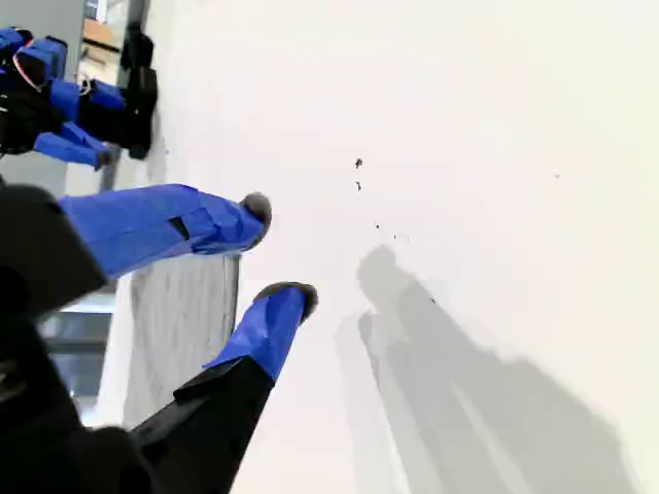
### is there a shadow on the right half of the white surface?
yes, a grey one

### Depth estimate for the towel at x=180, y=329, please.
approximately 14.3in

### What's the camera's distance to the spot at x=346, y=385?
approximately 6.3in

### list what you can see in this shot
A gripper with blue-taped fingers, a white surface with dark specks and a shadow, a grey cloth-like item, and more blue and black robot hardware at the top left.

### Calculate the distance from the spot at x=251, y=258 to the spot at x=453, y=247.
approximately 5.8in

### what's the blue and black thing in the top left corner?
looks like another robot gripper or arm

